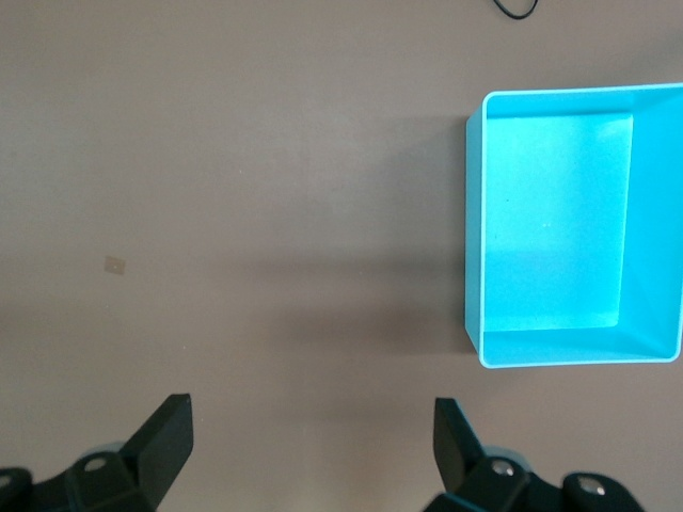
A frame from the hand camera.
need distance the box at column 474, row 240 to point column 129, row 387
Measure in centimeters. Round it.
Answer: 54 centimetres
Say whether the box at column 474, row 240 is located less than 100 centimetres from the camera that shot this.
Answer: Yes
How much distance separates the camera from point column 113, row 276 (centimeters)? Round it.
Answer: 59 centimetres
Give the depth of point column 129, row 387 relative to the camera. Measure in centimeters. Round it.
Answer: 62 centimetres
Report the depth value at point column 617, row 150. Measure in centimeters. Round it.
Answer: 55 centimetres
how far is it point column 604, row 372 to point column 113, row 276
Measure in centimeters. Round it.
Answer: 73 centimetres
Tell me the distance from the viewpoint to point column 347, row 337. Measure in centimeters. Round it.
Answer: 60 centimetres
